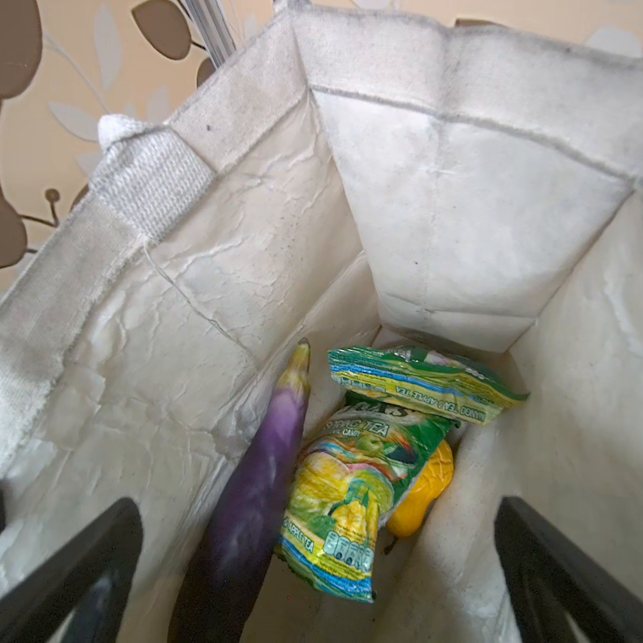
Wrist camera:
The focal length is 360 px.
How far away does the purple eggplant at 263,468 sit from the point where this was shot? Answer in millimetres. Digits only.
251
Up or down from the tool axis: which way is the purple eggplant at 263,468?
down
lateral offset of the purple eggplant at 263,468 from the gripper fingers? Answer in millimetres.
37 to the left
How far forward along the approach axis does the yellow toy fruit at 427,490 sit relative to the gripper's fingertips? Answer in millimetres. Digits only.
132
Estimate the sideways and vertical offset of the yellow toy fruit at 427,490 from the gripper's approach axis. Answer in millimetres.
87 to the right and 157 down
